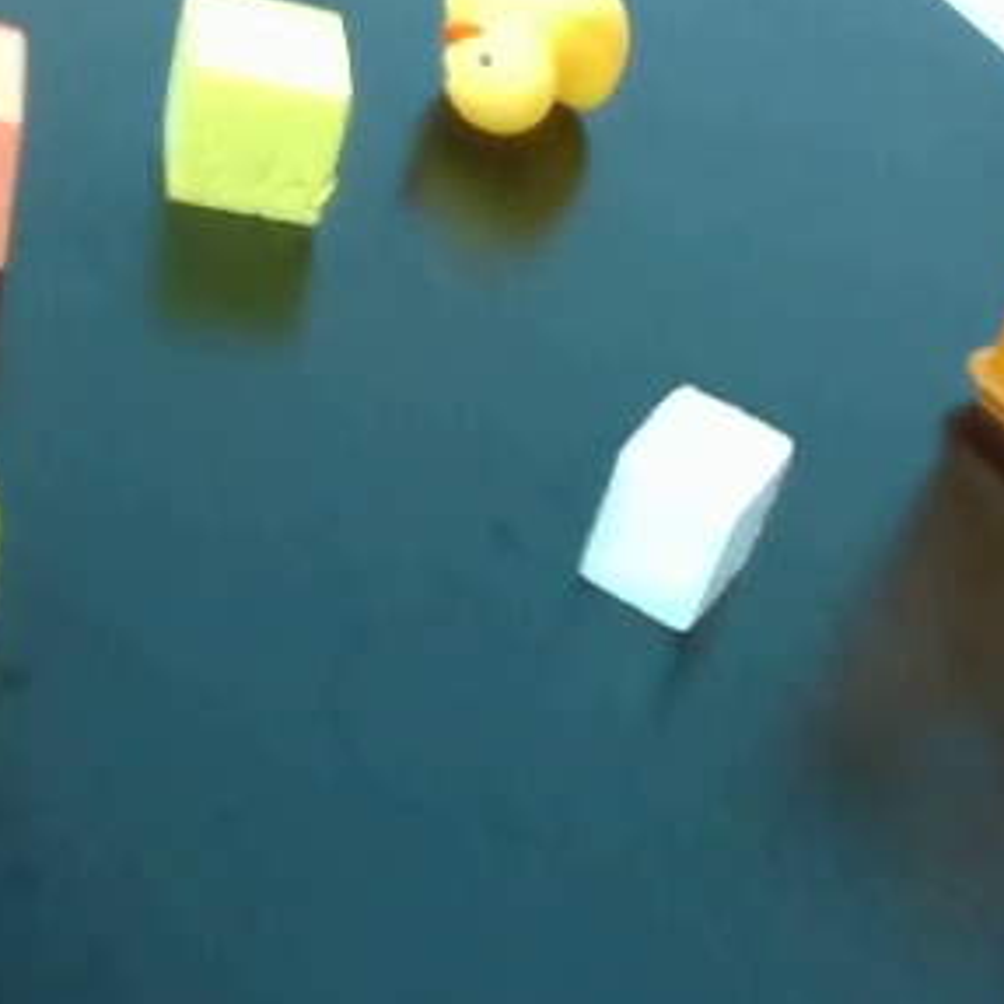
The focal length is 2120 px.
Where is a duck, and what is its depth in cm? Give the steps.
Pixel: (536, 19)
Edges: (446, 36), (627, 36)
Size in pixels = 627 − 446 = 181 px
Real size ≈ 4.9 cm
Distance = focal length × real size / size in pixels = 2120 × 4.9 / 181 = 57.4 cm
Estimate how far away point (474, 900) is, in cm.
38.4
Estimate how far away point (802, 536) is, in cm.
48.8
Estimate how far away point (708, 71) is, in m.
0.61
